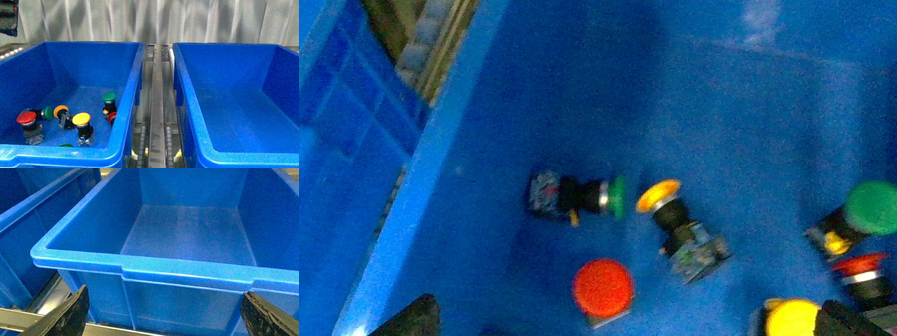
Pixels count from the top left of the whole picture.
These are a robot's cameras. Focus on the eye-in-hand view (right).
Judging by the image, how wide do you think the red button located at <604, 287> is, in centimeters? Tell me briefly.
Answer:
Maybe 4.0 cm.
How far from the camera would you say the red button located at <604, 287> is, in centimeters? Tell me briefly.
Answer:
29.4 cm or so.
How far off is the yellow button located at <792, 329> from whoever took this picture, in centimeters? Answer in a sentence.
Answer:
I'd estimate 28.6 cm.
